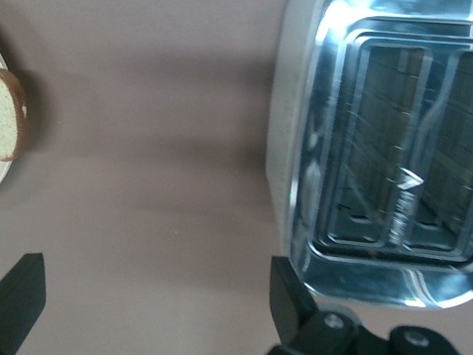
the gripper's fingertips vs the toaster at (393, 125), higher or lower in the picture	lower
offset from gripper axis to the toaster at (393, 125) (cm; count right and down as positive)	15, -5
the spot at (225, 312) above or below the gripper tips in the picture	below
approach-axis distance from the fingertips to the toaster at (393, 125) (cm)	11
